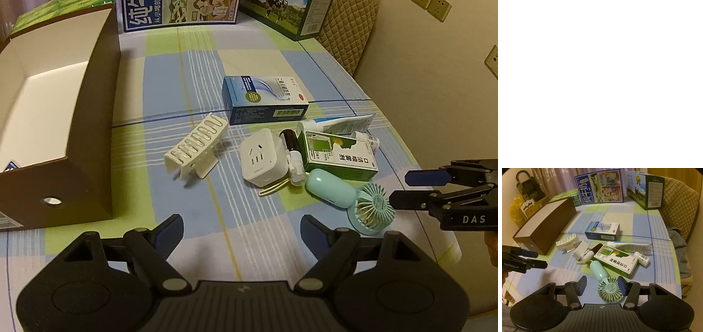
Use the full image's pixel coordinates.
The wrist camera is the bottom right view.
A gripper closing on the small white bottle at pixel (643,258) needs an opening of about three centimetres.
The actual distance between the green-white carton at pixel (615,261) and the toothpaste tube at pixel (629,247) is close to seven centimetres.
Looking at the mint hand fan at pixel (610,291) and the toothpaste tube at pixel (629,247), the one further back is the toothpaste tube.
